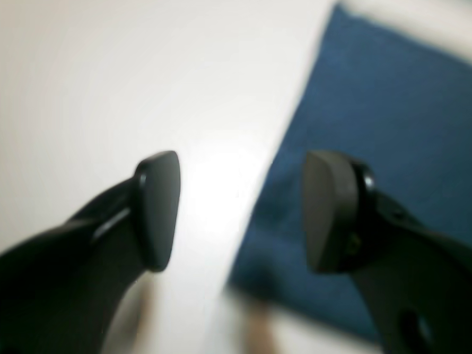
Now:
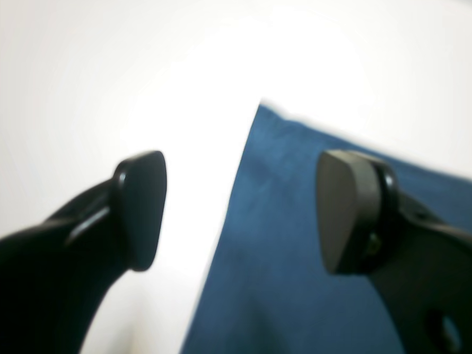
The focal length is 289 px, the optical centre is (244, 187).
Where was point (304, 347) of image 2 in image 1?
out of view
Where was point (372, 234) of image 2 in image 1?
on the gripper
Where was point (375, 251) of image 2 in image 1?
on the gripper
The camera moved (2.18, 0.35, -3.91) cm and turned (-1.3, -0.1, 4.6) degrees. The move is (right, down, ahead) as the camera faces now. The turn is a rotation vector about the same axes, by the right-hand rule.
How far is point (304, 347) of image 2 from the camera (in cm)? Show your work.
In image 1: out of view, so can't triangulate
Depth by eye: about 19.1 cm
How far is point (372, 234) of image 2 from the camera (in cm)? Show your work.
In image 1: it moves with the camera, so can't triangulate
Depth by eye: about 7.8 cm
